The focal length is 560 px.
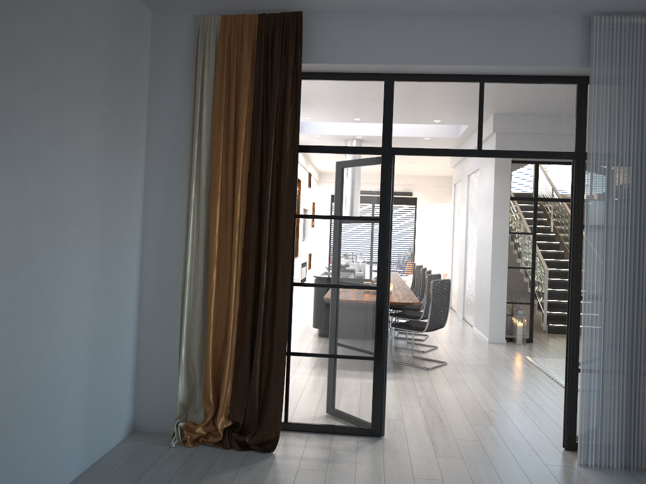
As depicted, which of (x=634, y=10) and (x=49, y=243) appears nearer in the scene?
(x=49, y=243)

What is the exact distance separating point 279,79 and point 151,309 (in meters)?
1.90

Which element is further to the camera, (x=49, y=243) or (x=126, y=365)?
(x=126, y=365)

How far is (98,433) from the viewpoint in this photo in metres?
3.54

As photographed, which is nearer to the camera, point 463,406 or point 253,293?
point 253,293

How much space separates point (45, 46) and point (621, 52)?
3559 millimetres

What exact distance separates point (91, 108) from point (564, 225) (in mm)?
10169

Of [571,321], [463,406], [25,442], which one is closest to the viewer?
[25,442]

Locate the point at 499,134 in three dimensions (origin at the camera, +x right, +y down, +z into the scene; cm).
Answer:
(130, -68, 410)

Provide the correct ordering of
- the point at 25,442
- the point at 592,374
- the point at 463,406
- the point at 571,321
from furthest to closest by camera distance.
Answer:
the point at 463,406 → the point at 571,321 → the point at 592,374 → the point at 25,442

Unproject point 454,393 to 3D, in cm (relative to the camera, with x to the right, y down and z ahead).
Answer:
(127, 160, 539)

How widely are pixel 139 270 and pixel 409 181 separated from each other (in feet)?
43.2

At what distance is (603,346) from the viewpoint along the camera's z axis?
3.77 meters

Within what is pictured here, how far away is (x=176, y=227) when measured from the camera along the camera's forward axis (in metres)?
4.07

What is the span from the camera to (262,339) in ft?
12.6

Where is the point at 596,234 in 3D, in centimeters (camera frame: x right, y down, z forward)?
(184, 5, 377)

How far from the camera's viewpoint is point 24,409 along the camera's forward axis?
2.76 meters

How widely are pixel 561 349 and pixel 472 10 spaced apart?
5.63m

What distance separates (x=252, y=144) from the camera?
396 cm

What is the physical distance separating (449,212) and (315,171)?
12.8 metres

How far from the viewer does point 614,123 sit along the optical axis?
149 inches

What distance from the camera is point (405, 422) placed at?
4485 millimetres

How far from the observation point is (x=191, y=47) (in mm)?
4083
